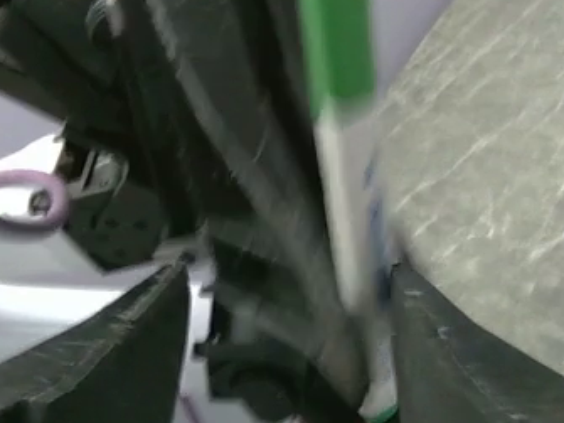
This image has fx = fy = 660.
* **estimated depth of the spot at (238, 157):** 0.172 m.
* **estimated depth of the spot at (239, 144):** 0.170 m.
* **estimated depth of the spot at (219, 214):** 0.197 m.
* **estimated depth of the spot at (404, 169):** 0.625 m.
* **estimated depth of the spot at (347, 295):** 0.150 m.
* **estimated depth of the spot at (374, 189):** 0.139 m.
